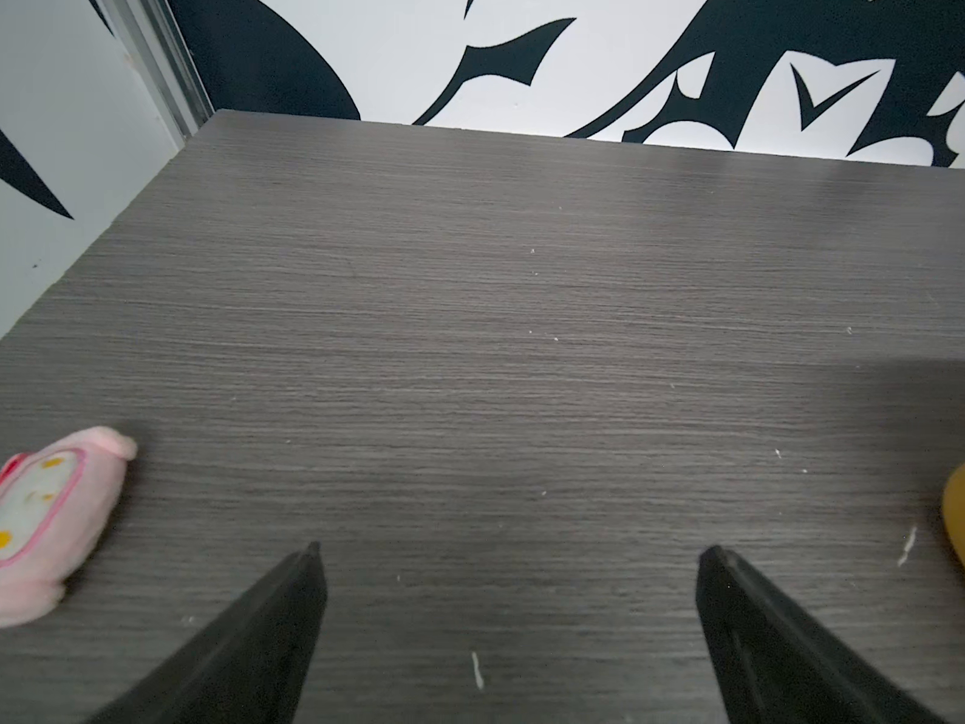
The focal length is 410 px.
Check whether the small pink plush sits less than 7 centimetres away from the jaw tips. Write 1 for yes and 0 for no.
0
